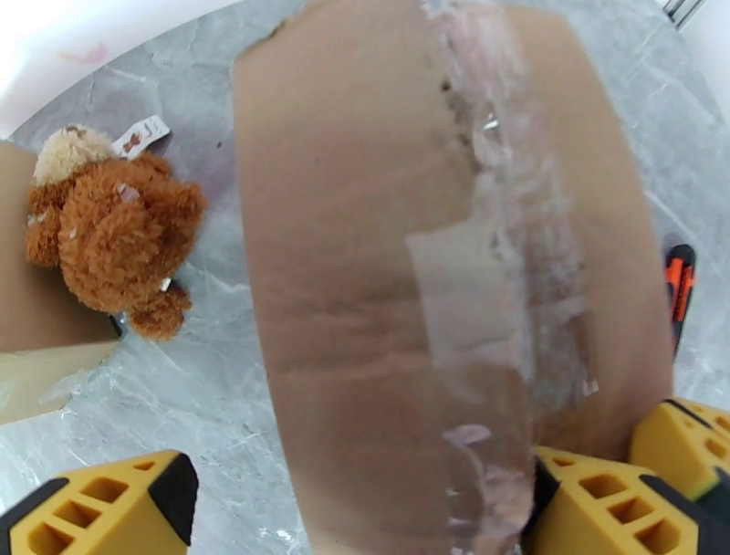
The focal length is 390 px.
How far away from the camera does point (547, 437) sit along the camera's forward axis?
3.62 inches

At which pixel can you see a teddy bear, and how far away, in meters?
[114, 233], 0.172 meters

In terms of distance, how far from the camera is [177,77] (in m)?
0.289

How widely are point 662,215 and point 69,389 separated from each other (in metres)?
0.555

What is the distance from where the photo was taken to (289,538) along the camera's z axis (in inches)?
10.09

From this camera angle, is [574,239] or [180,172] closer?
[574,239]

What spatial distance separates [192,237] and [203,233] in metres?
0.032

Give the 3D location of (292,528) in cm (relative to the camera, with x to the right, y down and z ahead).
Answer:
(-5.1, 19.3, 25.7)

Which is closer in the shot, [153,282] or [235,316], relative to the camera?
[153,282]

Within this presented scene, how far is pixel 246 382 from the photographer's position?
10.47 inches

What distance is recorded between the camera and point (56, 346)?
0.194 meters

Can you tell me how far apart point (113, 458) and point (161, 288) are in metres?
0.183

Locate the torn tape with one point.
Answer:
(511, 274)

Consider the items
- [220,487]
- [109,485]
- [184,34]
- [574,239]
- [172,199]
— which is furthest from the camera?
[184,34]

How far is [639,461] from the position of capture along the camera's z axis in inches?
3.06

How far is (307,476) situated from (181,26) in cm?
41.7

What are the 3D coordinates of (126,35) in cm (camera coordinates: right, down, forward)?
(-24.3, -26.5, 27.4)

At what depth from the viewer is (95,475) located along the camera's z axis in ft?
0.213

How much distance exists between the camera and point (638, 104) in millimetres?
257
